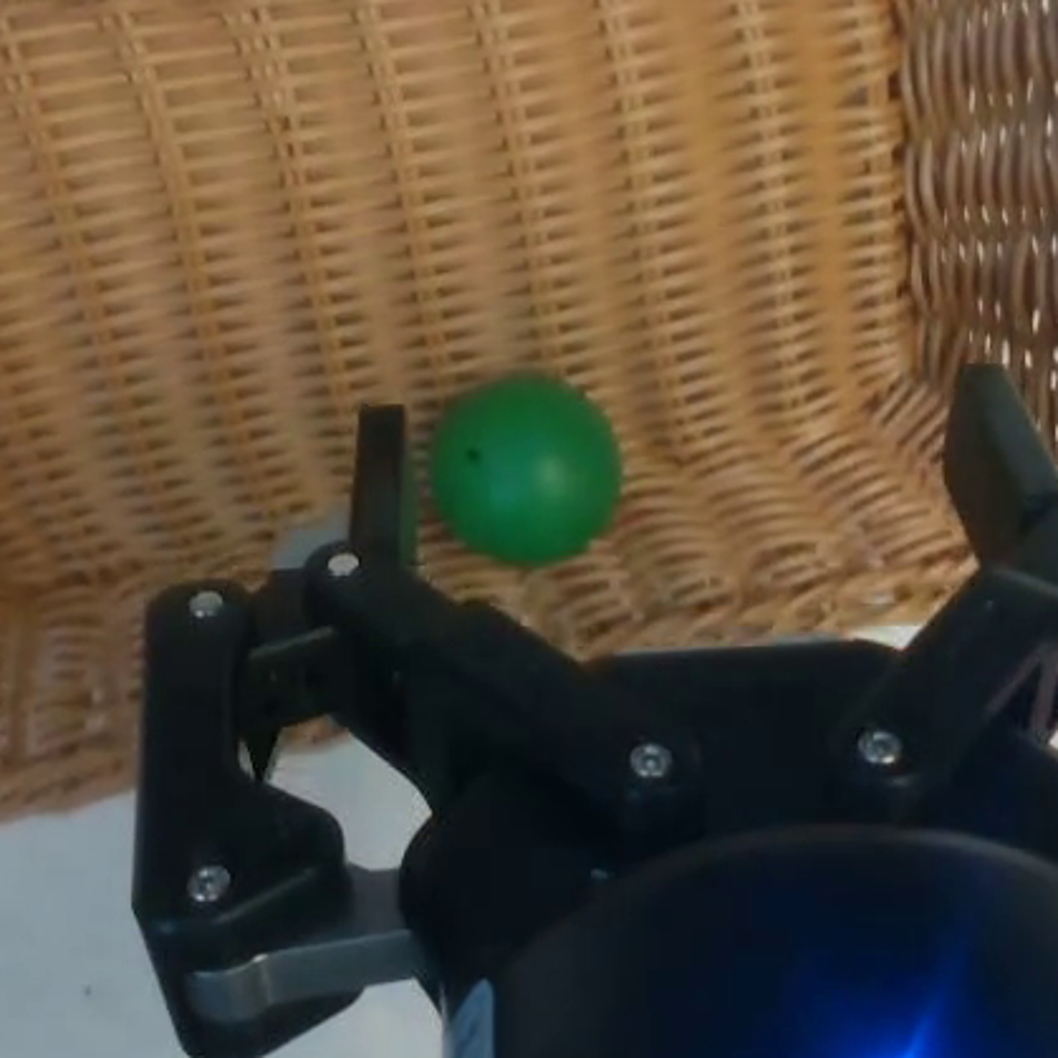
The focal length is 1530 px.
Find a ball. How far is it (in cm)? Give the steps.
Position in the image: (526, 468)
Opposite edges: (489, 382), (561, 560)
Span in pixels = sqrt((561 - 489)^2 + (560 - 382)^2) = 192 px
Actual span: about 4.4 cm
Distance = focal length * actual span / span in pixels = 1530 * 4.4 / 192 = 35.1 cm
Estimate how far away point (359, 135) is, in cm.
34.1
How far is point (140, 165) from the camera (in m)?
0.339
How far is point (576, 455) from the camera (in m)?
0.347
